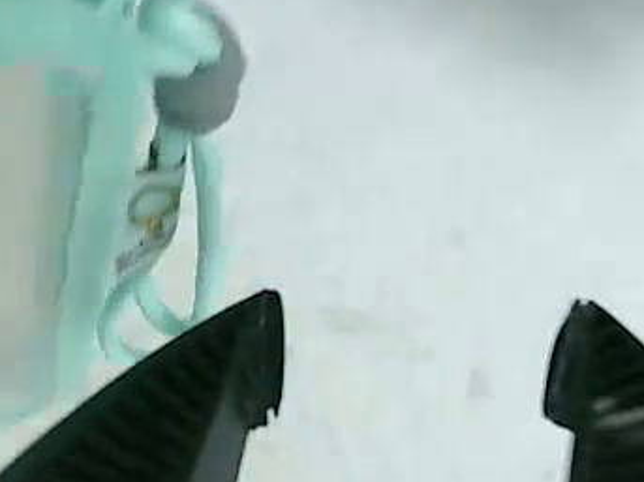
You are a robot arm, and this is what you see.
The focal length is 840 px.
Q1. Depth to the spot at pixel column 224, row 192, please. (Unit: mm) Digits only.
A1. 332

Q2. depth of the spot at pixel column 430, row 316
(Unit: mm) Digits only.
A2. 343

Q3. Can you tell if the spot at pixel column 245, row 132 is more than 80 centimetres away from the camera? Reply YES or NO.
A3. NO

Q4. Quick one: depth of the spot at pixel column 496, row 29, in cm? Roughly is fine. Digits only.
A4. 41

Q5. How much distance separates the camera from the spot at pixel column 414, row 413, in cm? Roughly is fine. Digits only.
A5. 33

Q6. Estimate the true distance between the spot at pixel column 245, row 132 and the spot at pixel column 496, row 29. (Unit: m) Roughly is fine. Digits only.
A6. 0.14

